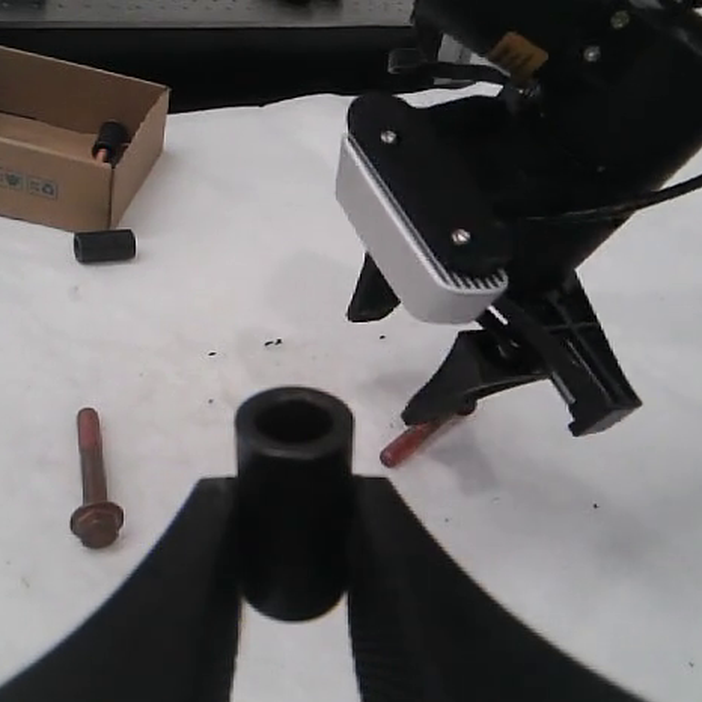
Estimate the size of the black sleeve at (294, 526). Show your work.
Actual size: about 3.5 cm
Edges: (294, 387), (294, 621)
Apparent size = 621 - 387 = 234 px
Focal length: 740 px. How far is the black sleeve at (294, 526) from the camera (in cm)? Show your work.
Depth = focal length * actual size / apparent size = 740 * 3.5 / 234 = 11.1 cm
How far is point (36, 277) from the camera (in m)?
0.405
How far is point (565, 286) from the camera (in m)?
0.250
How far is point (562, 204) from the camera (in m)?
0.227
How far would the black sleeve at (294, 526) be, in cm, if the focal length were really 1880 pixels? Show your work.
Depth = focal length * actual size / apparent size = 1880 * 3.5 / 234 = 28.1 cm
